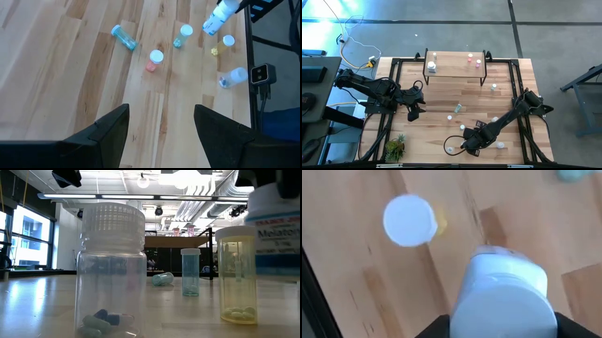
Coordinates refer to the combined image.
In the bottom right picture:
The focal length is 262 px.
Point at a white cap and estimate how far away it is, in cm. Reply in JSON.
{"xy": [503, 324], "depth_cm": 8.9}
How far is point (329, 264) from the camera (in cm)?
20.5
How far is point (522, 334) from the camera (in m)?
0.09
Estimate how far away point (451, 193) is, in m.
0.19
